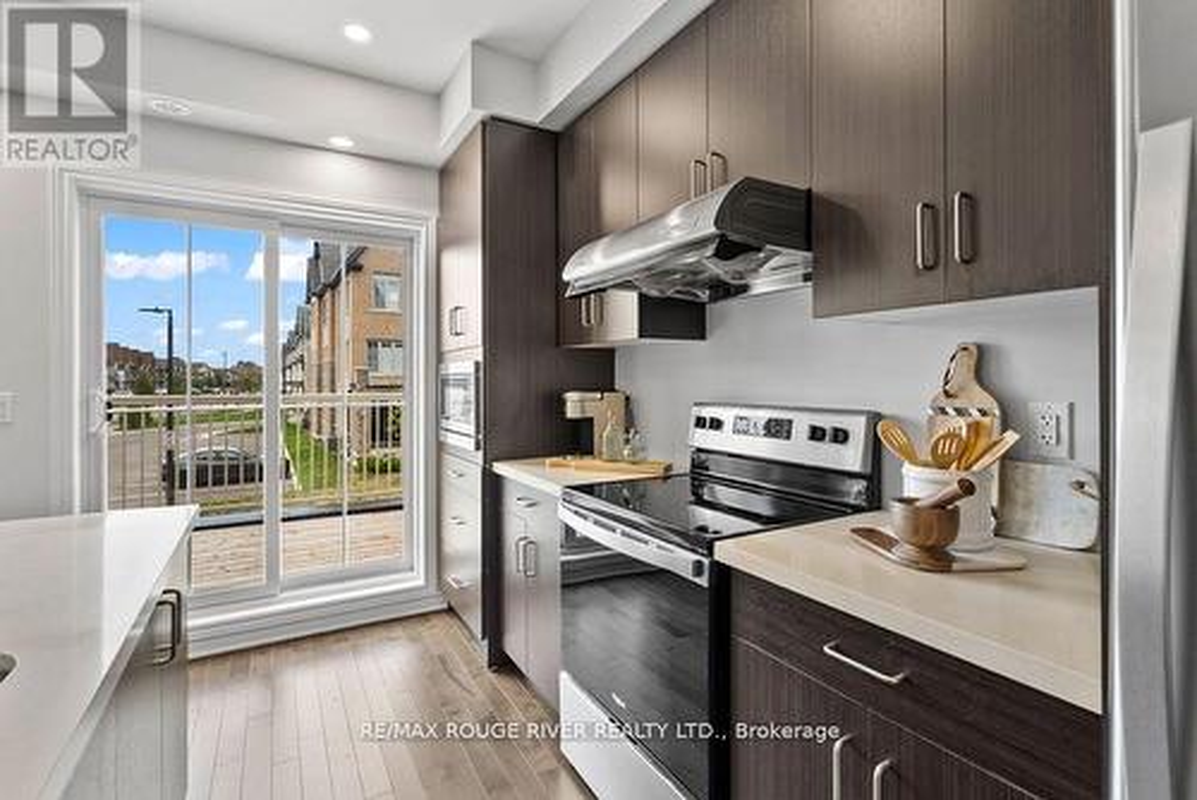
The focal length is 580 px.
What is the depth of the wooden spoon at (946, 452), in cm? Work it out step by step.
Opposite edges: (948, 430), (948, 469)
Real size parallel to the image plane ≈ 8.2 cm
Apparent size = 469 − 430 = 39 px
Depth = focal length × real size / apparent size = 580 × 8.2 / 39 = 121.9 cm
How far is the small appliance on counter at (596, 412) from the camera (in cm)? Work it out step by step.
Opposite edges: (565, 419), (630, 419)
Real size parallel to the image plane ≈ 29.1 cm
Apparent size = 630 − 565 = 65 px
Depth = focal length × real size / apparent size = 580 × 29.1 / 65 = 259.7 cm
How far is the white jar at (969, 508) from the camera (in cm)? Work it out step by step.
Opposite edges: (899, 495), (995, 495)
Real size parallel to the image plane ≈ 19.5 cm
Apparent size = 995 − 899 = 96 px
Depth = focal length × real size / apparent size = 580 × 19.5 / 96 = 117.8 cm
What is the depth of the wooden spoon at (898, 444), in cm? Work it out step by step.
Opposite edges: (881, 418), (916, 464)
Real size parallel to the image plane ≈ 12.8 cm
Apparent size = √((916 − 881)² + (464 − 418)²) = 58 px
Depth = focal length × real size / apparent size = 580 × 12.8 / 58 = 128.0 cm
